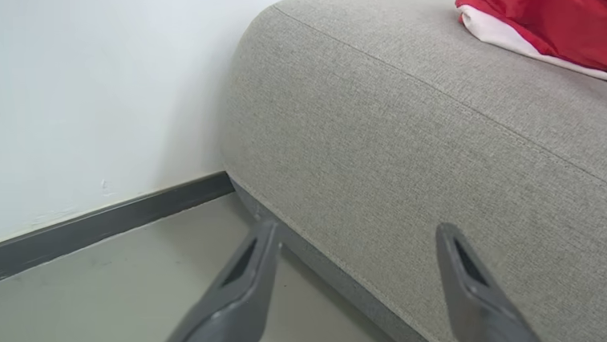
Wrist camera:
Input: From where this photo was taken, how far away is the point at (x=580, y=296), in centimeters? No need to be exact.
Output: 25 cm.
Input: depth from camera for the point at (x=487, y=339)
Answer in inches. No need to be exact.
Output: It's about 3 in away.
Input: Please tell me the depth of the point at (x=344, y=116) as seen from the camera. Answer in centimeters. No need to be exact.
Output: 37 cm.
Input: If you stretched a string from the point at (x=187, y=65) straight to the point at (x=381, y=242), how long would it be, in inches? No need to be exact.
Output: approx 13 in
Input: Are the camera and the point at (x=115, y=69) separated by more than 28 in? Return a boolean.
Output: false
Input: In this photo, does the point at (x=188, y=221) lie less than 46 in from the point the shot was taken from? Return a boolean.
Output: true
